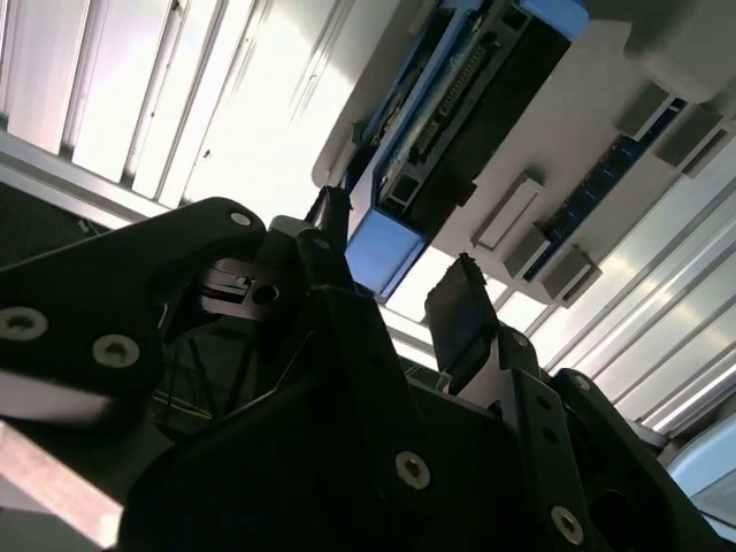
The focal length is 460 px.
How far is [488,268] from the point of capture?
0.327 meters

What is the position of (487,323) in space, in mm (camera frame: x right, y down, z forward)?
(32, 13, 121)

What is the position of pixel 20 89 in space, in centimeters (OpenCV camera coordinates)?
(-20.9, -11.2, 27.3)

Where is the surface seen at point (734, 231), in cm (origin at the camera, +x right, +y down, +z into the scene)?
(26.3, -3.0, 32.2)

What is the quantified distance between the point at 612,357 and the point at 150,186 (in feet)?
1.262

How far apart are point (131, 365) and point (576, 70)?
281mm

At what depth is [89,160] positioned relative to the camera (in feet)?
0.971

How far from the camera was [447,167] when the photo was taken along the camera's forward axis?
0.140 metres

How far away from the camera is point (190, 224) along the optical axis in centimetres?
9.3

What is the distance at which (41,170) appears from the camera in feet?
0.980

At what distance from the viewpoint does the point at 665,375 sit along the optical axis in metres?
0.392

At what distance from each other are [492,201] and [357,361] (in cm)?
24.8

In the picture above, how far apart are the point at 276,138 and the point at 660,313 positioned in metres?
0.322

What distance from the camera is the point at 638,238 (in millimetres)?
325

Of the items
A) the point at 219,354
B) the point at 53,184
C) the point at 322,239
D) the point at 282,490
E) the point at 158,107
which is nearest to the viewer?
the point at 282,490

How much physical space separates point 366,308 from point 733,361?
43.2 centimetres

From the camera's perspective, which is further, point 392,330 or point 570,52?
point 392,330

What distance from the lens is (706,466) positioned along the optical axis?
40.3 centimetres

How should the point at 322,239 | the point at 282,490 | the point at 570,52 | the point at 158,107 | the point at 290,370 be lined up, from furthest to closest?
the point at 158,107, the point at 570,52, the point at 322,239, the point at 290,370, the point at 282,490

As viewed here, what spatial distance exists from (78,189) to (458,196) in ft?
0.910

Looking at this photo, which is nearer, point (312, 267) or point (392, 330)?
point (312, 267)

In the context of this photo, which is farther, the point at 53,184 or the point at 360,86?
the point at 53,184

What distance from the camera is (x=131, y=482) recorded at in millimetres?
58
